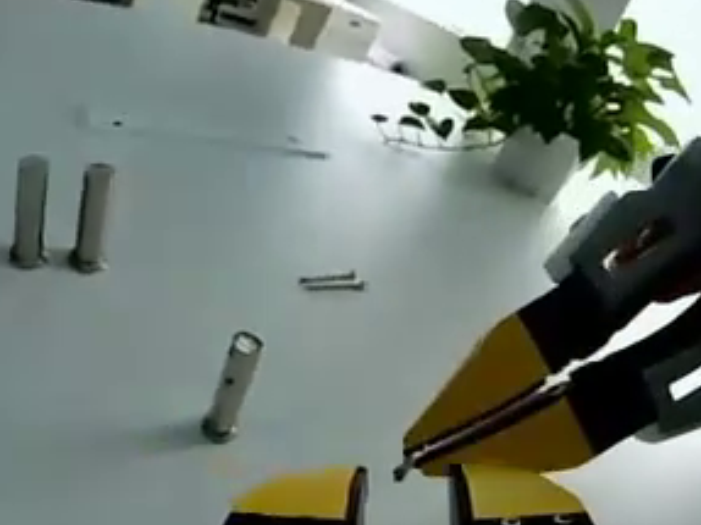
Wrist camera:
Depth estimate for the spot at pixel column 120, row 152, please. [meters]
0.424 meters
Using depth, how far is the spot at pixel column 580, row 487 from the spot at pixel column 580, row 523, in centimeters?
26.9 centimeters
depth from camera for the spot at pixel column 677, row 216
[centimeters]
13.0 centimeters
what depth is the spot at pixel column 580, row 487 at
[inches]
11.8 inches
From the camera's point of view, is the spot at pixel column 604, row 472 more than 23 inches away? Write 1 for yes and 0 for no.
0
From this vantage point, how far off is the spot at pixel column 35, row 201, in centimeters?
25.1 centimeters
